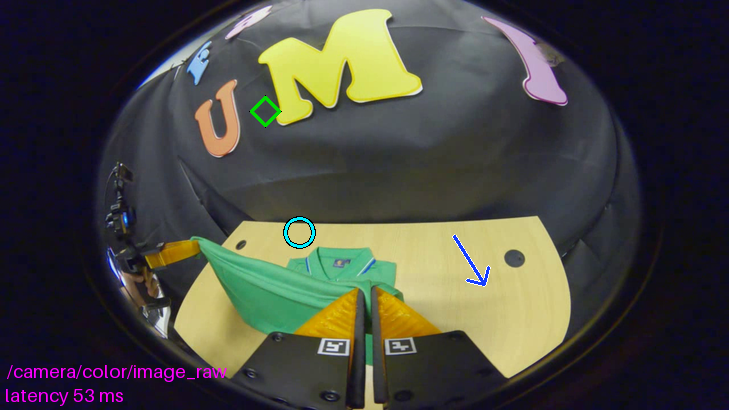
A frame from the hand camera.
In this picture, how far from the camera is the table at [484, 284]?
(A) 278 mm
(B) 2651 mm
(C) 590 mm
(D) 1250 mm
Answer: (A)
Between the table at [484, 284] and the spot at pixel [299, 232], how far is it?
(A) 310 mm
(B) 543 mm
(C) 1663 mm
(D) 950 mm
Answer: (B)
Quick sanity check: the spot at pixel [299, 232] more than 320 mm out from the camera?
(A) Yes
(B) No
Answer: (A)
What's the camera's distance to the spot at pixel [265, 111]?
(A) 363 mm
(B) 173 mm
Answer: (A)
